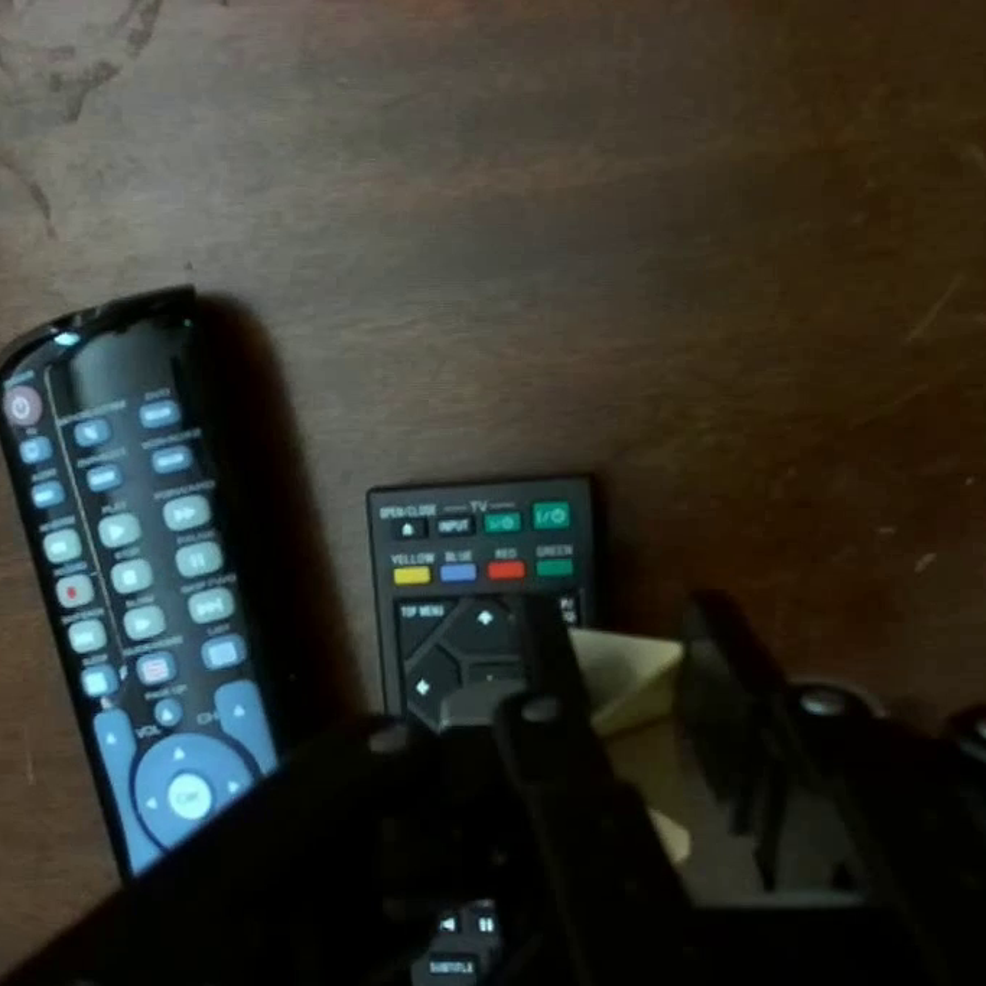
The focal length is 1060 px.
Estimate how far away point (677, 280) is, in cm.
21.0
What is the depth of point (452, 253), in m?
0.219
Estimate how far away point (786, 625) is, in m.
0.213
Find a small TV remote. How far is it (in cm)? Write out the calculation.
Position in the image: (136, 521)
Endpoints: (47, 606), (248, 557)
Apparent span = √((248 - 47)² + (606 - 557)²) = 207 px
Real span ≈ 4.4 cm
Distance from the camera = focal length × real span / apparent span = 1060 × 4.4 / 207 = 22.5 cm
